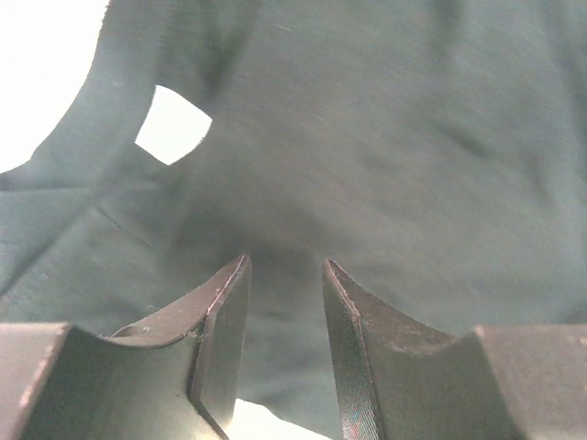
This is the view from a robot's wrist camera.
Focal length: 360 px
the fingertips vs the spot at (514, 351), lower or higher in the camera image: higher
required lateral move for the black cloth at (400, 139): right
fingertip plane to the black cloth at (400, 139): 1.7 inches
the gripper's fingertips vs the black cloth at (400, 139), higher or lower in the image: lower
